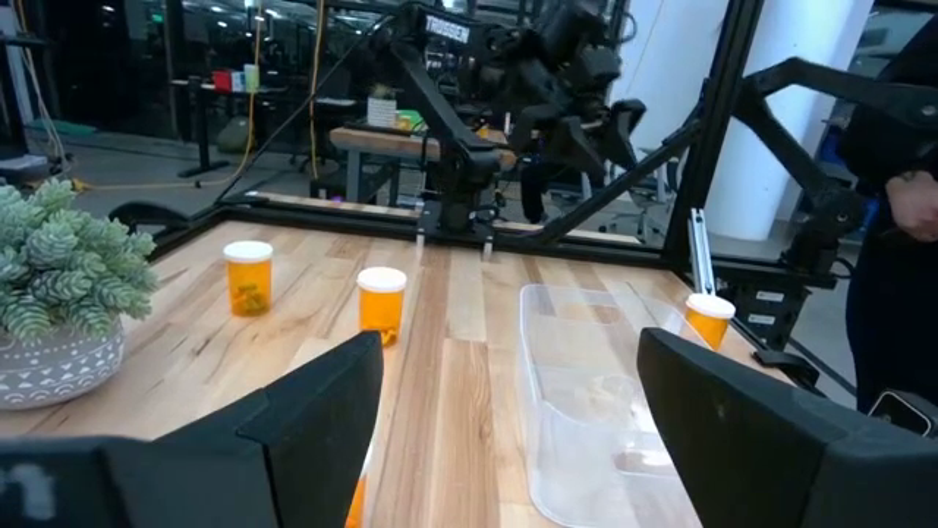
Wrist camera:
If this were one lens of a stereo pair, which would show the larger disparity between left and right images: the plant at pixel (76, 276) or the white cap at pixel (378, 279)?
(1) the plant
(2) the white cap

1

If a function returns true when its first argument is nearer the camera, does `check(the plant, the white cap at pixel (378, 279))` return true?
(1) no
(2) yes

2

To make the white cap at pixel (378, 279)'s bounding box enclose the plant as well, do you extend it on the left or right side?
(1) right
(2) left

2

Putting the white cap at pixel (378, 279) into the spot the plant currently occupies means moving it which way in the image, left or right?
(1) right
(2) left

2

